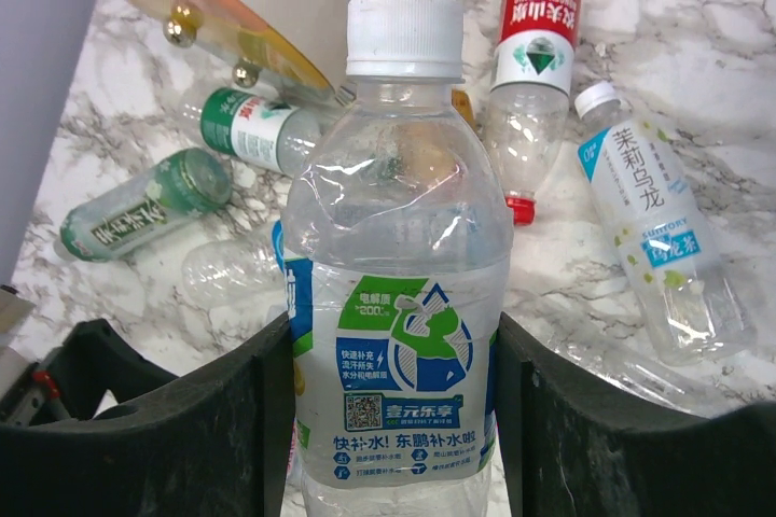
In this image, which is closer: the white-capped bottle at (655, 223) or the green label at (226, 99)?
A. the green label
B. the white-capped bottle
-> B. the white-capped bottle
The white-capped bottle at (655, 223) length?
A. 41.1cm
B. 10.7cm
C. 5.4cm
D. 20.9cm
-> D. 20.9cm
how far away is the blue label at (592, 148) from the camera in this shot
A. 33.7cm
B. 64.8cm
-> A. 33.7cm
